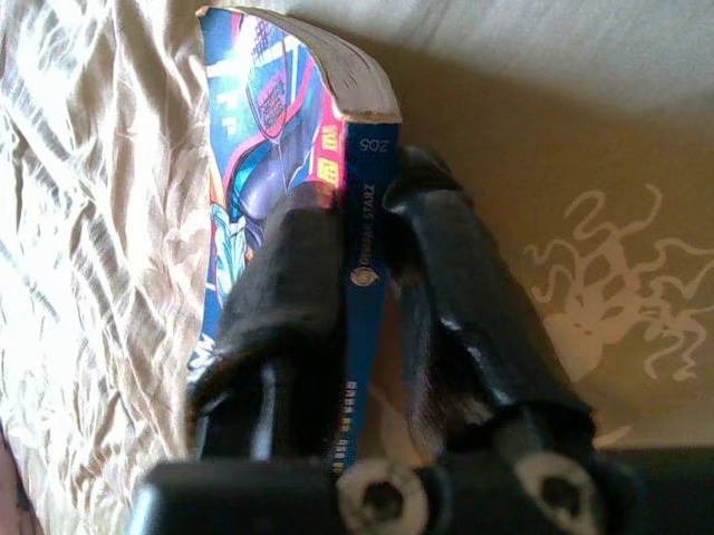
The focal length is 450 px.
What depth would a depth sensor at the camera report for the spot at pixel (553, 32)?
About 4.2 inches from the camera.
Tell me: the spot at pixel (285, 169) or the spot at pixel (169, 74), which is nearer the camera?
The spot at pixel (285, 169), it seems.
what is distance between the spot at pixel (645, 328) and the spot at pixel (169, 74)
Estimated: 9.5 inches.
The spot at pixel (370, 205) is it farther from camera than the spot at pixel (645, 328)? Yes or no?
No.
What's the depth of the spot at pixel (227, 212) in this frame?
Estimated at 8.4 inches.
